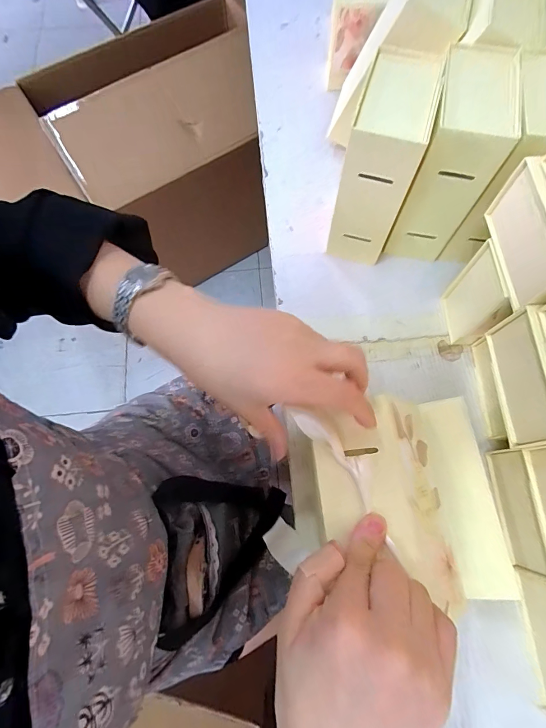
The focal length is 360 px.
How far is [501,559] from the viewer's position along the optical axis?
0.288 metres

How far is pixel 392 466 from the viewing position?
0.256 meters

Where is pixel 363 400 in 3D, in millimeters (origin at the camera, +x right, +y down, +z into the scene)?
(57, 23, 229)

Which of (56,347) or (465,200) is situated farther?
(56,347)

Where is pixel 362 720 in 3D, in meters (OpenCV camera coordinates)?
(0.040, 0.160, 0.161)

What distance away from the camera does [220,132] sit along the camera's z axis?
2.849 feet

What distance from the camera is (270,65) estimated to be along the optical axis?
0.542 metres

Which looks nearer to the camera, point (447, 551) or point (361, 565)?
point (361, 565)

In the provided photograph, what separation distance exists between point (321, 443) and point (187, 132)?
2.909ft

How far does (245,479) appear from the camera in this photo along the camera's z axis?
1.942 ft

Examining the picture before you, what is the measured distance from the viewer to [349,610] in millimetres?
180

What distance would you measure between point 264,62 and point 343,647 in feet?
2.301

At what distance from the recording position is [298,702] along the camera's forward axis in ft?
0.559

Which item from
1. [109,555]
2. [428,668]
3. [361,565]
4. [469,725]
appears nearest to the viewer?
[428,668]

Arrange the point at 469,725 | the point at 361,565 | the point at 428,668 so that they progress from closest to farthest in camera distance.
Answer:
the point at 428,668, the point at 361,565, the point at 469,725

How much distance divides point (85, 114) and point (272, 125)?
0.615 meters

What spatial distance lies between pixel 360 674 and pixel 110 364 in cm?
120.9

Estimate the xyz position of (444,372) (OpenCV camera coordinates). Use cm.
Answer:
(18.3, 0.9, 38.3)

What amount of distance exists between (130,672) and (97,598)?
54 mm

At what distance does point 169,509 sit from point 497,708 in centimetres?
33.7

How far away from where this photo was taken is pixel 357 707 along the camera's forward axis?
163 mm

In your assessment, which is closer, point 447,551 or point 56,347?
point 447,551

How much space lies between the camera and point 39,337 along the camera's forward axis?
1.193m
